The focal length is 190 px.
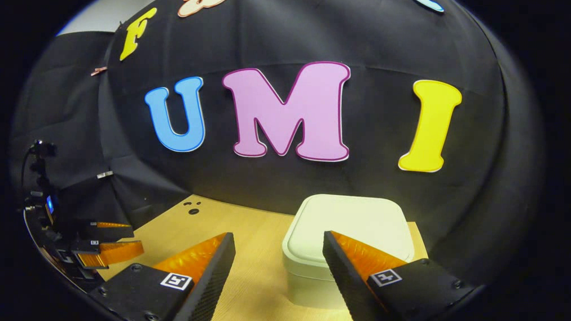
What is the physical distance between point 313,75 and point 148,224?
3.000 feet

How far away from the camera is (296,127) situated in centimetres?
47.1

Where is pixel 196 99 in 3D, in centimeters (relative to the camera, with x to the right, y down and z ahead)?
(-28.1, -22.1, 49.8)

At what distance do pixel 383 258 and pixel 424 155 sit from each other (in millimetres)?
457

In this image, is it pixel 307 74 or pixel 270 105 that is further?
pixel 270 105

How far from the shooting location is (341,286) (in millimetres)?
87

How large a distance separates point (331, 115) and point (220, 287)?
43.9cm

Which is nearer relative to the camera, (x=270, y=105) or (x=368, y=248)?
(x=368, y=248)

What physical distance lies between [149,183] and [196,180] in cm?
35.9

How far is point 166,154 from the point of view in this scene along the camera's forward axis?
2.165 feet

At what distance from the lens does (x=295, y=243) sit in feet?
0.761

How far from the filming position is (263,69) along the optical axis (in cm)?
41.5

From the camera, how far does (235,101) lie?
477 millimetres

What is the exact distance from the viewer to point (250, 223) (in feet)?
2.208

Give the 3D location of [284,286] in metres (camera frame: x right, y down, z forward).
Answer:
(0.005, 0.387, 0.378)

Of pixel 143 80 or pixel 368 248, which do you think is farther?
pixel 143 80

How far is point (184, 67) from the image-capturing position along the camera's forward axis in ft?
1.497
